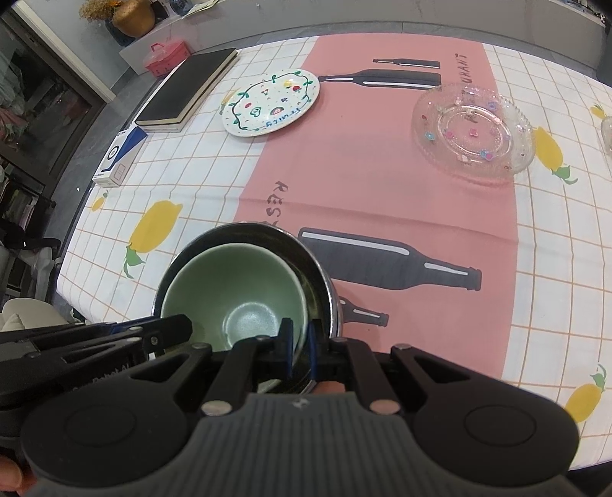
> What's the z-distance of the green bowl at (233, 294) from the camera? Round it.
19 cm
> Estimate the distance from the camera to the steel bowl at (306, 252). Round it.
16 cm
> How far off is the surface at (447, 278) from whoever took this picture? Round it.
23 cm
